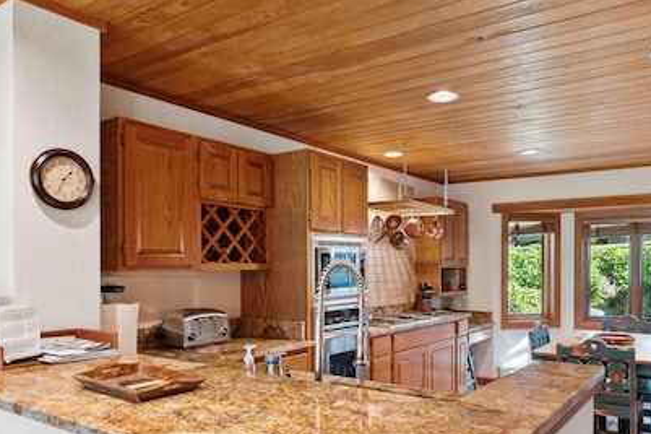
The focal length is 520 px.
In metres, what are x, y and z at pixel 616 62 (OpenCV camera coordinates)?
(1.46, -0.77, 2.59)

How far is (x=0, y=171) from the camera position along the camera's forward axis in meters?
2.12

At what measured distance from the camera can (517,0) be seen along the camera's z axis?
80.5 inches

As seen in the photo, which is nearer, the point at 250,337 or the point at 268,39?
the point at 268,39

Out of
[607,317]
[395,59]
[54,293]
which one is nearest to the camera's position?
[54,293]

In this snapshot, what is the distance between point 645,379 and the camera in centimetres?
348

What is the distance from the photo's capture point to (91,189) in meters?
2.27

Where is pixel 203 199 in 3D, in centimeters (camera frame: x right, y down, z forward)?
(-69, -9, 312)

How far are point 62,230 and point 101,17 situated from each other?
34.5 inches

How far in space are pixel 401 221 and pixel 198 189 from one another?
2353mm

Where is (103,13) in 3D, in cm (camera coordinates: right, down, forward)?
(-88, -80, 228)

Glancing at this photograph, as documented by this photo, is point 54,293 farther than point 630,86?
No

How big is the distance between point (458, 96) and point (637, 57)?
0.97m

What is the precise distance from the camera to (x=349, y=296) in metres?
3.85

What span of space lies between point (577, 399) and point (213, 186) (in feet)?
7.81

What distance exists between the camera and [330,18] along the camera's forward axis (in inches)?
89.0

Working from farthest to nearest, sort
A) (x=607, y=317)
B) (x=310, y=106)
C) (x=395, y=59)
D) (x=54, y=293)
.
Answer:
(x=607, y=317), (x=310, y=106), (x=395, y=59), (x=54, y=293)

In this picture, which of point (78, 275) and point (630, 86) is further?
point (630, 86)

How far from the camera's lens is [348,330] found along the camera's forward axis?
12.3ft

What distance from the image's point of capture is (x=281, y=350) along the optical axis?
3.05 metres

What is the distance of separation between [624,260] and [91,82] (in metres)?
5.38

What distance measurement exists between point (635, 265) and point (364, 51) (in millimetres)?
4440

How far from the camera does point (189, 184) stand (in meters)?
3.04
